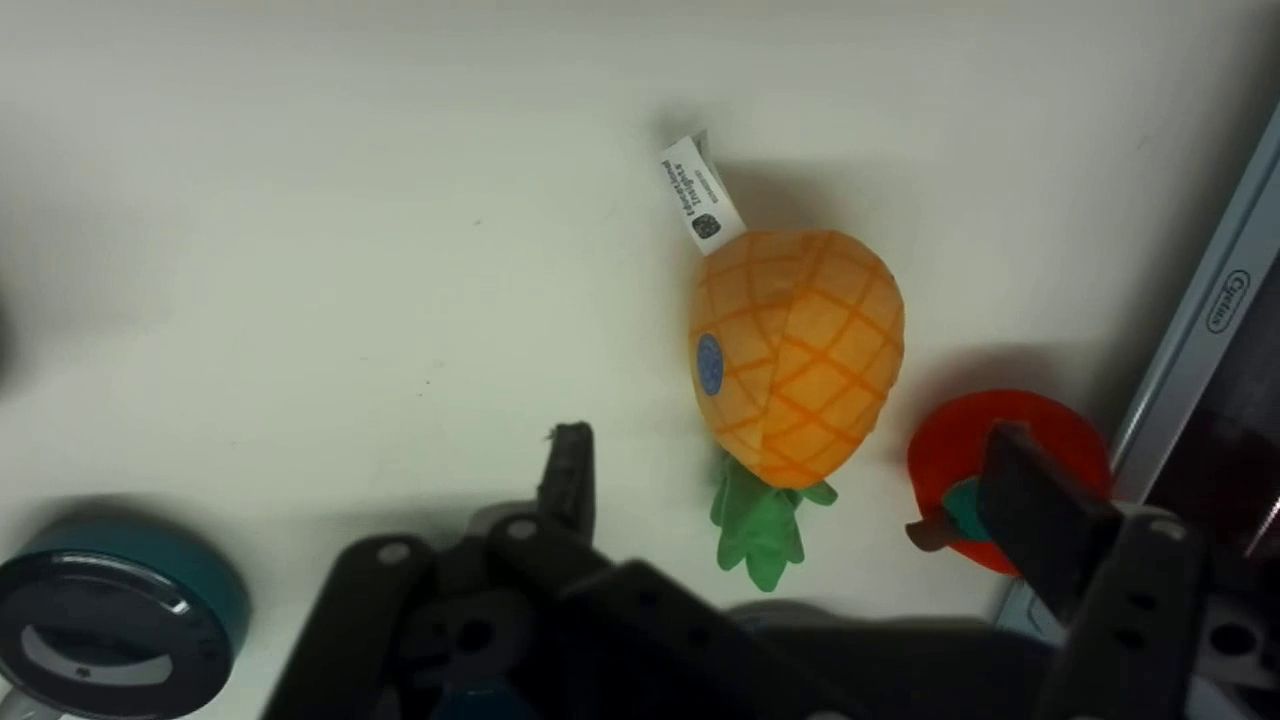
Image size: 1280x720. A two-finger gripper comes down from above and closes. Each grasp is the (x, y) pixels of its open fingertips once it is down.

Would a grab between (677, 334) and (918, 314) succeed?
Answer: Yes

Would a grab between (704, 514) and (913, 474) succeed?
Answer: No

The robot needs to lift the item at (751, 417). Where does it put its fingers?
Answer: [[682, 382], [914, 302]]

